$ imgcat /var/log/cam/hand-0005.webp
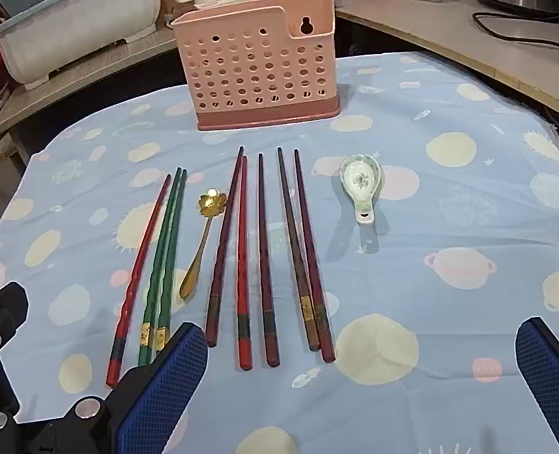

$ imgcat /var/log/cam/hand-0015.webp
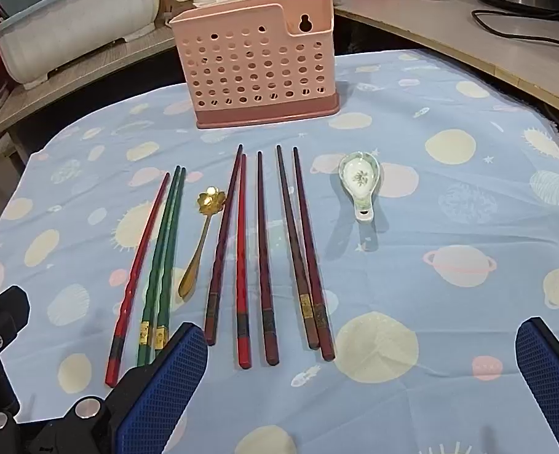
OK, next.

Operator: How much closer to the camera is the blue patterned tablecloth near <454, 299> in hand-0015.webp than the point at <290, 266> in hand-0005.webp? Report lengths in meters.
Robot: 0.05 m
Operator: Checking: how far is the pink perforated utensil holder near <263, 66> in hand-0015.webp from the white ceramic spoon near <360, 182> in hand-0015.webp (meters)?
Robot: 0.18 m
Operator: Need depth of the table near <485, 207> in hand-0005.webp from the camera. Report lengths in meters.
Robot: 0.29 m
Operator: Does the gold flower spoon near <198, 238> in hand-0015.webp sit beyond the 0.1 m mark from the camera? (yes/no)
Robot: Yes
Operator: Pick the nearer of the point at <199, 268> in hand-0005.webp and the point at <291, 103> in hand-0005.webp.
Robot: The point at <199, 268> in hand-0005.webp
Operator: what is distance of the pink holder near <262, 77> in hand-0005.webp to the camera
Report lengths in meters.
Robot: 0.42 m
